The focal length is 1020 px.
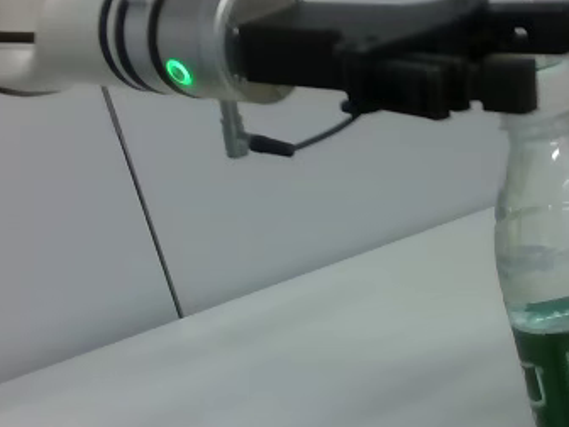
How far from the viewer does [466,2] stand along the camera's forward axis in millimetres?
387

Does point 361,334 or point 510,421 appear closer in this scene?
point 510,421

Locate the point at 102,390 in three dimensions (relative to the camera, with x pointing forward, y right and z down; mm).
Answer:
(757, -133, 130)

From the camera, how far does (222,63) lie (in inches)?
16.88

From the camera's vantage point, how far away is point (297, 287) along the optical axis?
88.5 cm

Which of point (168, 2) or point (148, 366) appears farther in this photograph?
point (148, 366)

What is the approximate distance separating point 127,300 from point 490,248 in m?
0.313

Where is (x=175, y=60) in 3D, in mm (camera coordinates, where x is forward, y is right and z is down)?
(447, -46, -65)

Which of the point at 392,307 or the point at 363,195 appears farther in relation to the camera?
the point at 363,195

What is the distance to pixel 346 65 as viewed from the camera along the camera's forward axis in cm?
37.0

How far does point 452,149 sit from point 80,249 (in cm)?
35.0

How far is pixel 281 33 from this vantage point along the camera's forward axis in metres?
0.405

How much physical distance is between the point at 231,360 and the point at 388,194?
27.5cm

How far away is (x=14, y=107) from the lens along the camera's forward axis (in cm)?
85.6

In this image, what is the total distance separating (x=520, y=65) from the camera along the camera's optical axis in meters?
0.349

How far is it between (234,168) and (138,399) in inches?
10.35

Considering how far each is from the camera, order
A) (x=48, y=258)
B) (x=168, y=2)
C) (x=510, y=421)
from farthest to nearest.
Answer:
(x=48, y=258) → (x=510, y=421) → (x=168, y=2)

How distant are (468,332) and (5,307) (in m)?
0.409

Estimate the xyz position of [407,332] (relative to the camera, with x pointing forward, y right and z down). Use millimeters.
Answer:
(689, 83, 81)

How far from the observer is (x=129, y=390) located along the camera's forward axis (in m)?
0.739

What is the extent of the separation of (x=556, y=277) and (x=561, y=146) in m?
0.048

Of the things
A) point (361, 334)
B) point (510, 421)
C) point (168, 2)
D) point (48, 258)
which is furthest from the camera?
point (48, 258)

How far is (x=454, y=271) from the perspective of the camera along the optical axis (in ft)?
2.616
